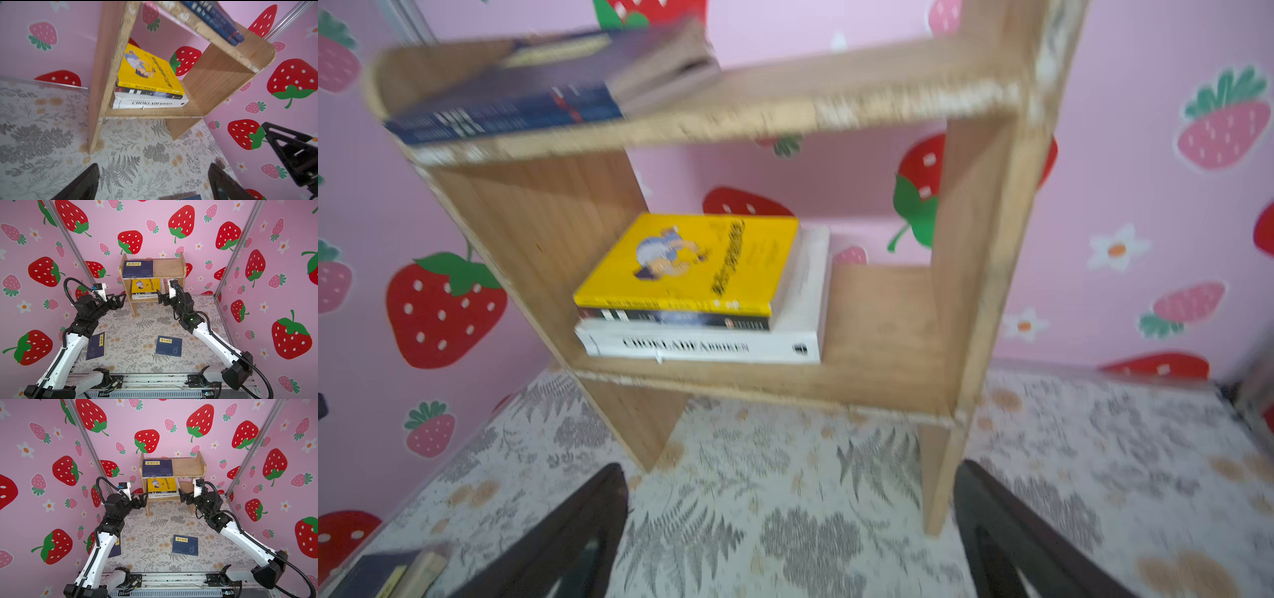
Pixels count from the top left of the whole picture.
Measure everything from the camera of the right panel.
**Question:** What's the camera's distance to the yellow book at [696, 260]?
**Answer:** 14.3 in.

**Question:** please estimate depth for pixel [871, 200]
**Answer:** 19.3 in.

**Question:** Which of the two, pixel [1186, 54] or pixel [1046, 193], is further from the camera?
**Answer:** Pixel [1046, 193].

**Question:** Depth of pixel [849, 231] from the viewer?
**Answer:** 20.7 in.

**Question:** What's the distance from my viewpoint to pixel [1168, 430]?
**Answer:** 17.0 in.

**Question:** Tell me which of pixel [809, 548] and pixel [792, 386] is more distant from the lens.
**Answer:** Pixel [809, 548].

